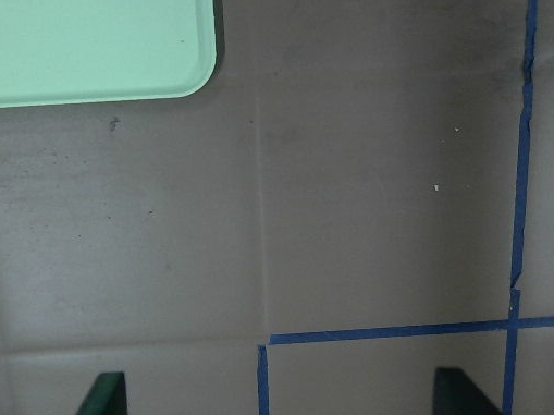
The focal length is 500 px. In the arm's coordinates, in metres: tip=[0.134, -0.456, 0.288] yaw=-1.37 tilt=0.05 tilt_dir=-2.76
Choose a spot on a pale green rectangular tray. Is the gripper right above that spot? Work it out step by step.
Pale green rectangular tray: at (3, 22)
Going straight down, the gripper lands at: (251, 217)
Offset right in the picture ≈ -0.198 m
Offset up in the picture ≈ 0.168 m
Picture right, in the arm's axes = (cos(yaw), sin(yaw)) = (cos(-1.37), sin(-1.37)) = (0.199, -0.980)
Picture up, in the arm's axes = (-sin(yaw), cos(yaw)) = (0.980, 0.199)
Move = offset right * picture right + offset up * picture up = -0.198 * (0.199, -0.980) + 0.168 * (0.980, 0.199) = (0.125, 0.227) m
New position = tip + move = (0.134, -0.456) + (0.125, 0.227) = (0.259, -0.229) m
Distance to move = sqrt(0.125^2 + 0.227^2) = 0.259 m
Lined up (within 0.02 m)? 0.259 >= 0.02, so no
